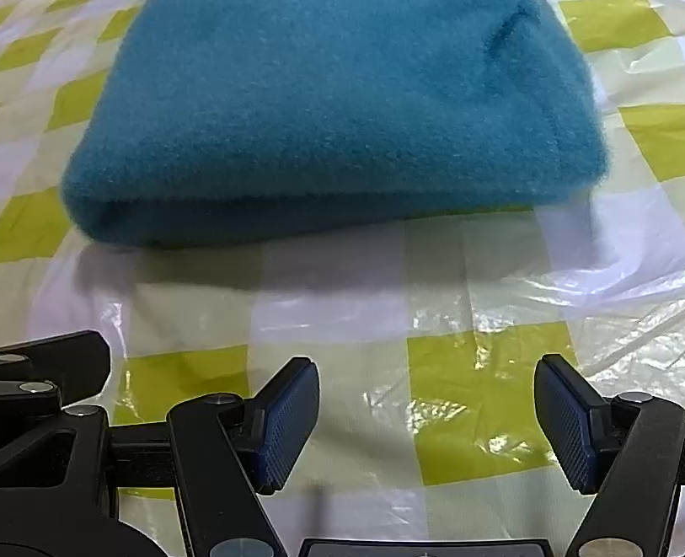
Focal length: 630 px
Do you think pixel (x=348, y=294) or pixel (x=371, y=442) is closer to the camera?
pixel (x=371, y=442)
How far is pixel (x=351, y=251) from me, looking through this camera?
24.5 centimetres
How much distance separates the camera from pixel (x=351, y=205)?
24.1 centimetres
